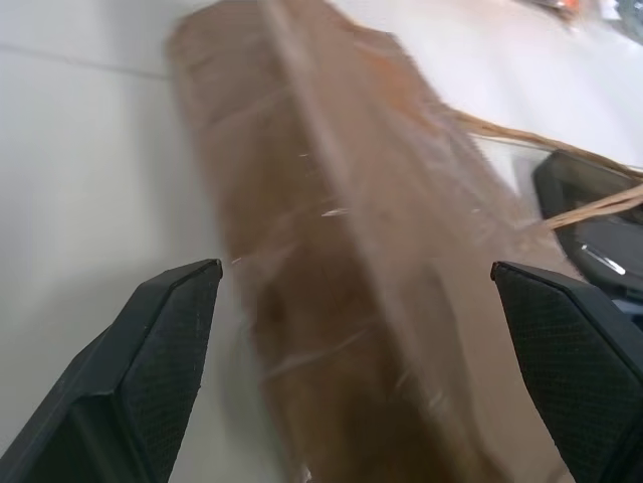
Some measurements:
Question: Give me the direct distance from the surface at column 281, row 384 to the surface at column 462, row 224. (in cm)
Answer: 8.2 cm

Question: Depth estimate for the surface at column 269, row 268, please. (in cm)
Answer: 10.8 cm

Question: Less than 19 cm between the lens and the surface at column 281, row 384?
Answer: yes

